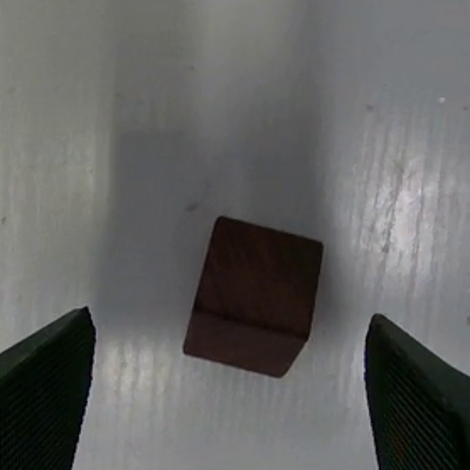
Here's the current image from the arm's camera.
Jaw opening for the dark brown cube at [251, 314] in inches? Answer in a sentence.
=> I'd say 1.2 in.
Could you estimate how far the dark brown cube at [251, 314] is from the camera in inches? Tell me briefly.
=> Around 6.7 in.
